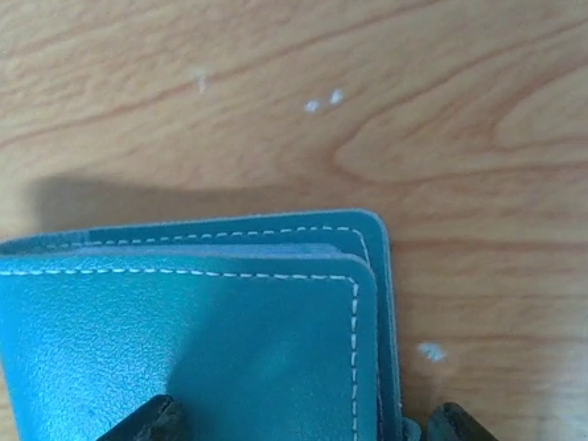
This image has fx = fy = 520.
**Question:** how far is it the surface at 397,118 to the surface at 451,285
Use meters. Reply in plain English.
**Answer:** Measured point to point, the surface at 397,118 and the surface at 451,285 are 0.030 m apart.

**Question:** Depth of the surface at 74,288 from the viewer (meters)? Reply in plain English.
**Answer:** The estimated depth of the surface at 74,288 from the camera is 0.089 m.

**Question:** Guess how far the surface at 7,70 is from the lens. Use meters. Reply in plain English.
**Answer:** The surface at 7,70 lies at roughly 0.104 m from the camera.

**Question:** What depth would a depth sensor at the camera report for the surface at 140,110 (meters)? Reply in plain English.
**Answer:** The range from the camera to the surface at 140,110 is 0.098 m.

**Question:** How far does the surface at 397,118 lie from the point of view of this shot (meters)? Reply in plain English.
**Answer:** Seen from the camera, the surface at 397,118 lies at a depth of 0.086 m.

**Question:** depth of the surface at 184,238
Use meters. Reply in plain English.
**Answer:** Judging by eye, the surface at 184,238 is 0.097 m from the camera.

